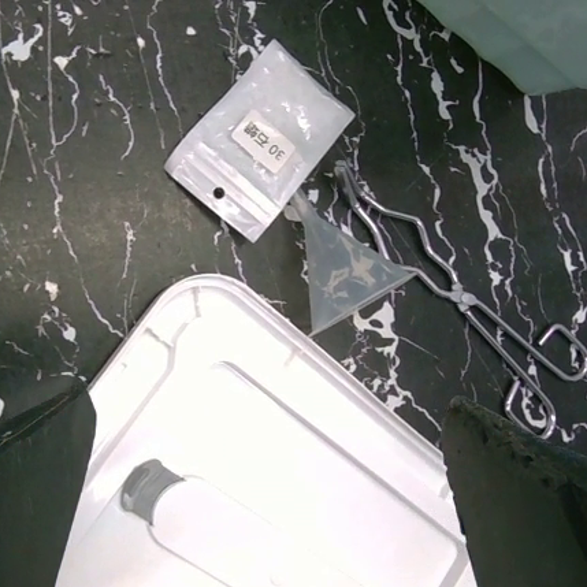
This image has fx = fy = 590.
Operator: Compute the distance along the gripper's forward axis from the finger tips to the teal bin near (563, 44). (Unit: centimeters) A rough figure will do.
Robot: approximately 23 centimeters
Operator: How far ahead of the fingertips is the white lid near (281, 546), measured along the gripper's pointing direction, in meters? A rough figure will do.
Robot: approximately 0.04 meters
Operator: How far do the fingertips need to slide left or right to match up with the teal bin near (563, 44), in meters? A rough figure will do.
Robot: right 0.16 meters
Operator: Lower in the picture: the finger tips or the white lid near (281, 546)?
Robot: the white lid near (281, 546)
